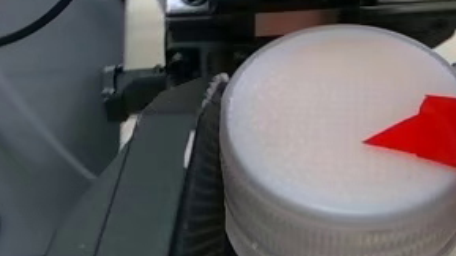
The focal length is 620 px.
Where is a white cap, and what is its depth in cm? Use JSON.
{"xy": [352, 226], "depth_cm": 7.6}
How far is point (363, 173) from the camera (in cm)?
8.0
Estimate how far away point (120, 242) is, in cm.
6.1
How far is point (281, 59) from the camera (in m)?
0.101
